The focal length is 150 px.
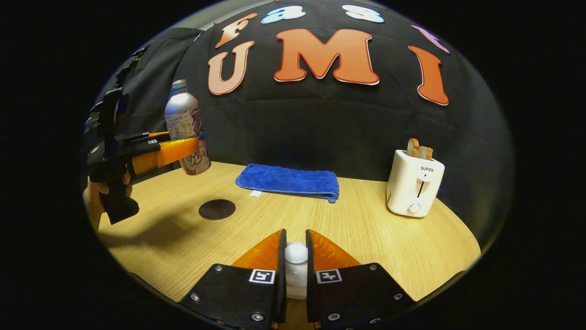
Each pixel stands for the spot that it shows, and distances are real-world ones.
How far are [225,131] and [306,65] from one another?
1.601 ft

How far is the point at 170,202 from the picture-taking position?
306 mm

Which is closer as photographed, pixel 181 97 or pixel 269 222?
pixel 181 97

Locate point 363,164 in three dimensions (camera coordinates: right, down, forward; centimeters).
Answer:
(26.0, -2.1, 50.4)

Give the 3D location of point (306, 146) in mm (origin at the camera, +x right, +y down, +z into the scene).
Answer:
(47, -97, 541)

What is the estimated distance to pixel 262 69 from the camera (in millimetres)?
453

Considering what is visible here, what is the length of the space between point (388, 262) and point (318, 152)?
460mm

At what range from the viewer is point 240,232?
248 mm

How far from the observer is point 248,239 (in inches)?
9.10

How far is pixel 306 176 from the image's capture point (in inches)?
20.71

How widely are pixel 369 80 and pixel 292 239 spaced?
22.18 inches

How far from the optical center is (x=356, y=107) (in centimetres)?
42.2

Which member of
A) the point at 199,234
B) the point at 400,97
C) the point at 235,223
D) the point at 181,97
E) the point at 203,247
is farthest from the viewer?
the point at 400,97

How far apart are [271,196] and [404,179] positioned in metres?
0.36

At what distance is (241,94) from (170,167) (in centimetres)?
52.5

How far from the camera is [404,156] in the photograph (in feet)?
0.95

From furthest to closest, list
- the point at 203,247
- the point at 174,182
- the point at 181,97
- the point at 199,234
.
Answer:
the point at 174,182, the point at 199,234, the point at 203,247, the point at 181,97

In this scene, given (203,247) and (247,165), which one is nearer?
(203,247)

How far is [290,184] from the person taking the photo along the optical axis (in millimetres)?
466

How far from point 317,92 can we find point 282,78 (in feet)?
0.49

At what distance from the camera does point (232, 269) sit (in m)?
0.07

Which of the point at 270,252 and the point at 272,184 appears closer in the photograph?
the point at 270,252

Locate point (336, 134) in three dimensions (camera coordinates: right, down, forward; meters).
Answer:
(0.149, -0.141, 0.488)
